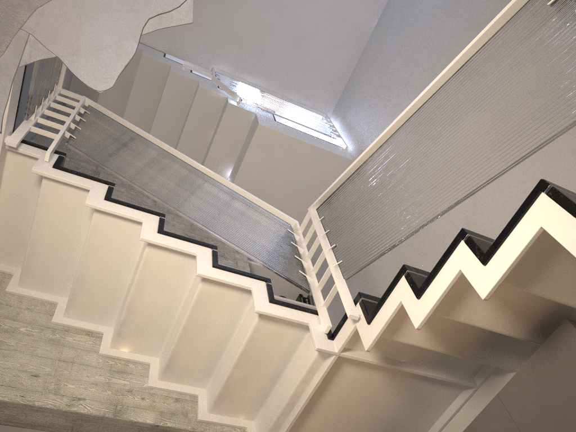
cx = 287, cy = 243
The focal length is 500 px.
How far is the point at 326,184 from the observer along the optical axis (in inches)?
202

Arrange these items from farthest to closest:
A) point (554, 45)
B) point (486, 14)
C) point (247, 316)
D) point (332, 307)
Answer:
point (332, 307), point (486, 14), point (247, 316), point (554, 45)

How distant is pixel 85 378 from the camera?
8.77 feet

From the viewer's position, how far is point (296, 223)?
10.6 feet

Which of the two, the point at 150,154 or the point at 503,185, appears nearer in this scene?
the point at 503,185

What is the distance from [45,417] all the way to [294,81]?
4.39 metres

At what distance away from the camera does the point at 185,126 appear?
504 centimetres

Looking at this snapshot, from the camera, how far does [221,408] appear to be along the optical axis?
2797 mm

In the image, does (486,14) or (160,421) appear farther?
(486,14)

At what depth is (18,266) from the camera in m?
3.09

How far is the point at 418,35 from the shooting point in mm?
4495

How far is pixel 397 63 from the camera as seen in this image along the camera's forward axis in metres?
4.71

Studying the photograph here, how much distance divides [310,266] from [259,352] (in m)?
0.56

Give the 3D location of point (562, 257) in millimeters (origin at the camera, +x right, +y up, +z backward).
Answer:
(896, -47, -1628)

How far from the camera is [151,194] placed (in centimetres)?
275

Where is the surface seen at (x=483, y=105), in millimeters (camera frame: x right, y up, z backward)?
(708, 499, -1803)

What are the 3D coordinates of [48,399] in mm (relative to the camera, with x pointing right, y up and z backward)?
(-1192, -778, -2480)

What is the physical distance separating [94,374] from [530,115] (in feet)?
7.96

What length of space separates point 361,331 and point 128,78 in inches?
163

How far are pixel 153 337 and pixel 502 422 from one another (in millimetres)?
1868

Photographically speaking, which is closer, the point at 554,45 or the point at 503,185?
the point at 554,45

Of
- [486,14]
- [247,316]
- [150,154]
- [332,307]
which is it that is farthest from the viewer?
[332,307]

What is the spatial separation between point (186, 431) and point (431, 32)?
370 cm
